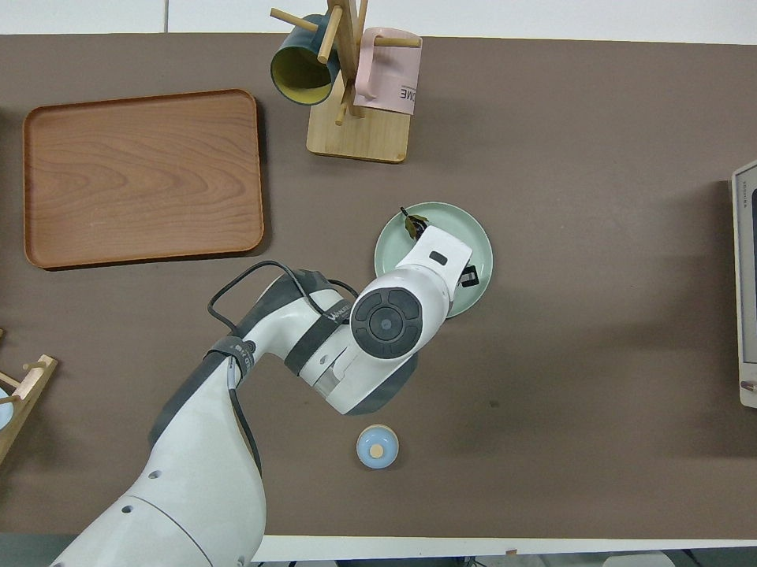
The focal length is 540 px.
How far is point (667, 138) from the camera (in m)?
0.877
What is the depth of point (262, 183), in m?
0.855
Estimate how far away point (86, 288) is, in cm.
84.6
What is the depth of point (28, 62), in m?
0.882
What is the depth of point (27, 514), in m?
0.810
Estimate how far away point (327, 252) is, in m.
0.859
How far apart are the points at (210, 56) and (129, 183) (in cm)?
24.6
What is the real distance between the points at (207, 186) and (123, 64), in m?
0.253
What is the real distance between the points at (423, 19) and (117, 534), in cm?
83.3
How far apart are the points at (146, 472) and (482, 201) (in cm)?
62.6
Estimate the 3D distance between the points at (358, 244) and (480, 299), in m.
0.212
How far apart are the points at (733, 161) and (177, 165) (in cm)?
89.0
